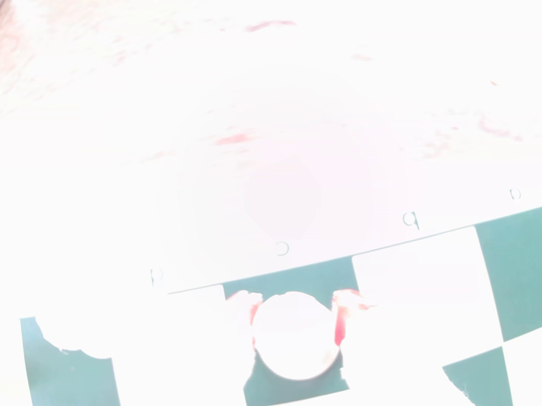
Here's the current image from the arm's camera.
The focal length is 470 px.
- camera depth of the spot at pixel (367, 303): 4.9in
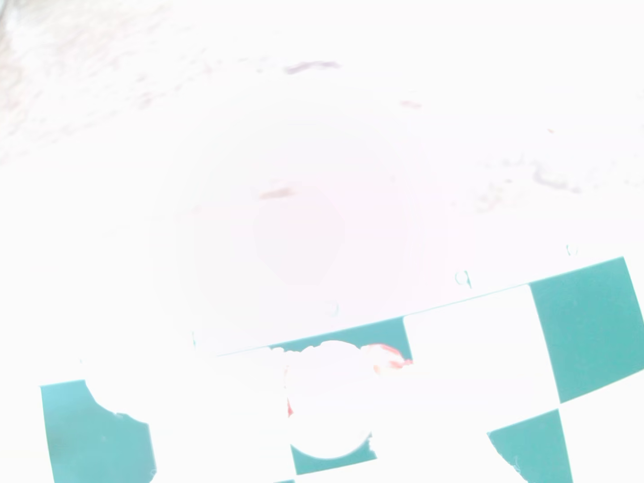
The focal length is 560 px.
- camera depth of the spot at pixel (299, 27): 7.7in
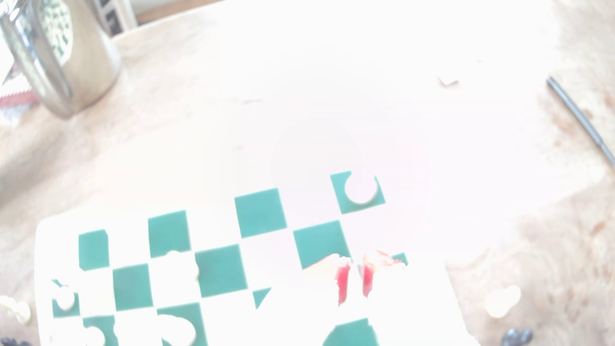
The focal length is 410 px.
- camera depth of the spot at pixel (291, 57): 15.6in
